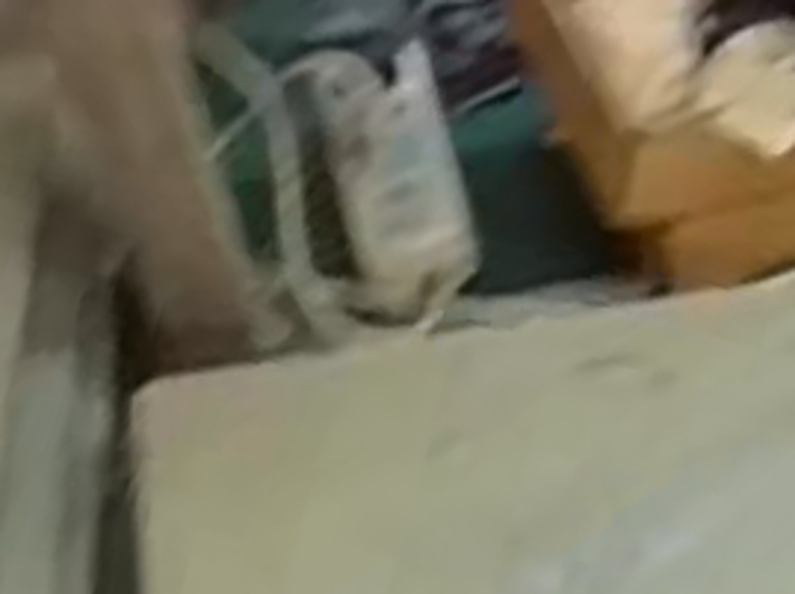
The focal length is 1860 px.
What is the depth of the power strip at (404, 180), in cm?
93.7
